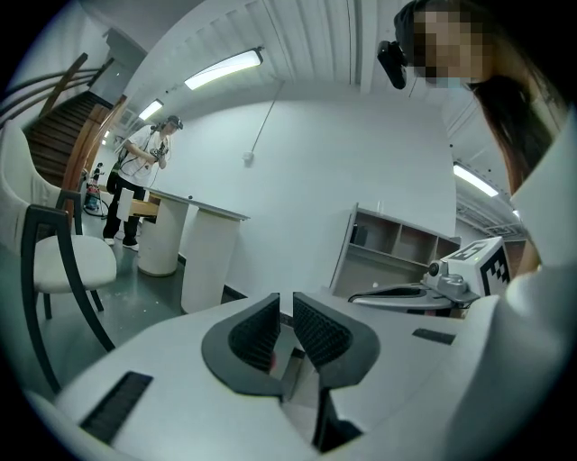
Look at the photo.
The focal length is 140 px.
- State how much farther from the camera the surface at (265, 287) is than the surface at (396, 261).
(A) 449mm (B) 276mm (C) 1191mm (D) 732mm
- B
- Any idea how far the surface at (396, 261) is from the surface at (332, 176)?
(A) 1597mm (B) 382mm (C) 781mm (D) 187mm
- C
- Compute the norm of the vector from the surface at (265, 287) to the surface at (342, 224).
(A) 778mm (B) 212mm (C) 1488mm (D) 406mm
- A
